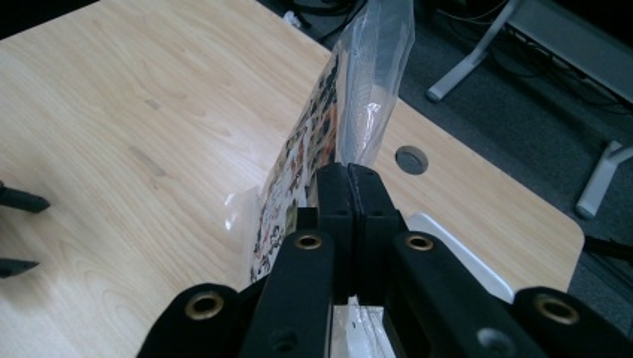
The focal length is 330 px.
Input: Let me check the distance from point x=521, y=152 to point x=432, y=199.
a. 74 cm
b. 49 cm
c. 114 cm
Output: c.
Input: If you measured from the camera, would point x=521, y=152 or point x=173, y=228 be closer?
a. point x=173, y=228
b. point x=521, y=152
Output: a.
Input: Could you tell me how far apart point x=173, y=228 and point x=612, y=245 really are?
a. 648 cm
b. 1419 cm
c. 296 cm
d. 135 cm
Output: d.
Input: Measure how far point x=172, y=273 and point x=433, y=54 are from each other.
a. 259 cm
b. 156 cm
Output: b.
